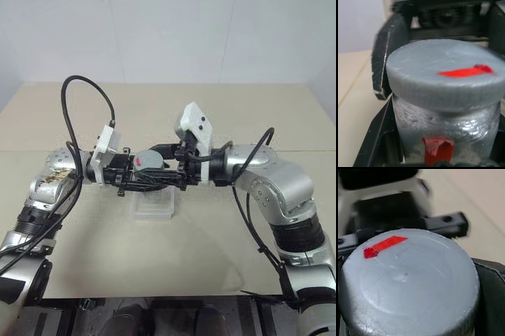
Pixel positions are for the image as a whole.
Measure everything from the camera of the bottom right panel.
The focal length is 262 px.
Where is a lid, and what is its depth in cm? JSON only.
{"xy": [408, 290], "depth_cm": 8.1}
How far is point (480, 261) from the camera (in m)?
0.09
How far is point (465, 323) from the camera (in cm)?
7.4
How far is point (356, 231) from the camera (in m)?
0.14
